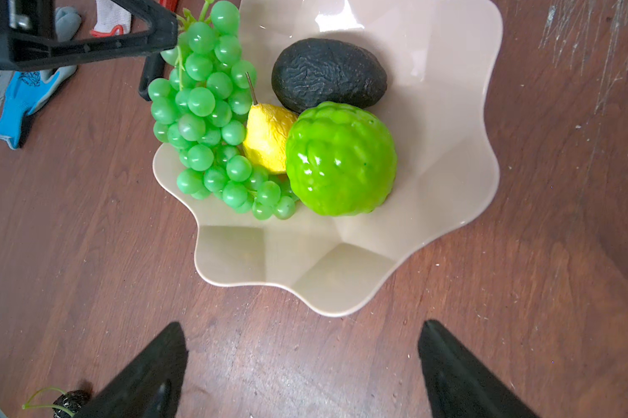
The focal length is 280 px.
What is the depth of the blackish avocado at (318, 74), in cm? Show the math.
Real size ≈ 8.5 cm
Edge pixels: (271, 78), (384, 69)
Size in pixels = √((384 - 271)² + (78 - 69)²) = 113 px
Depth = focal length · real size / size in pixels = 280 · 8.5 / 113 = 21.1 cm
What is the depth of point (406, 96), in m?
0.216
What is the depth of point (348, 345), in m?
0.217
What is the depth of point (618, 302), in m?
0.167
